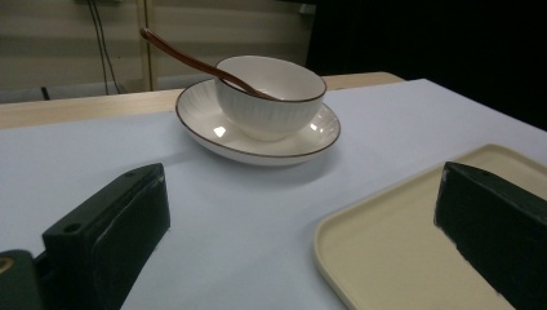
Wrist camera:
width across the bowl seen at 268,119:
10 centimetres
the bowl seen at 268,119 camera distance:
25 centimetres
